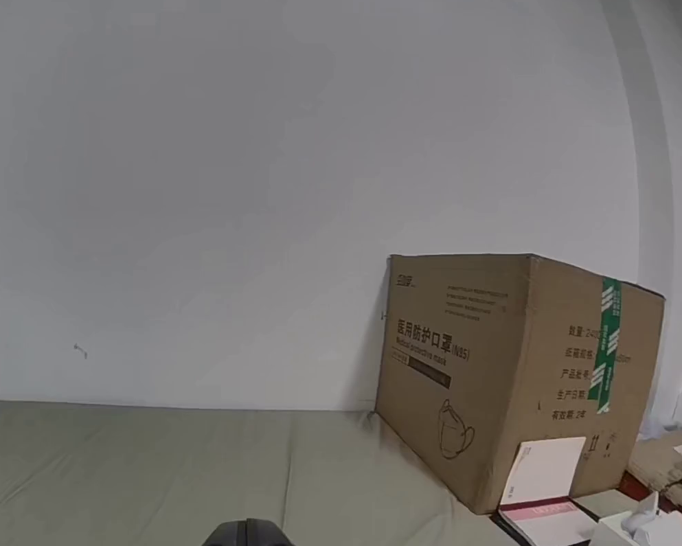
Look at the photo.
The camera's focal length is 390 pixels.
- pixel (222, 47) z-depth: 41.7 in.
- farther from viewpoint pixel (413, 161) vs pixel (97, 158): Pixel (413, 161).
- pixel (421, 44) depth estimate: 49.1 in.
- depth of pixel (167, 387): 39.5 in.
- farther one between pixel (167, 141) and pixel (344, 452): Pixel (167, 141).
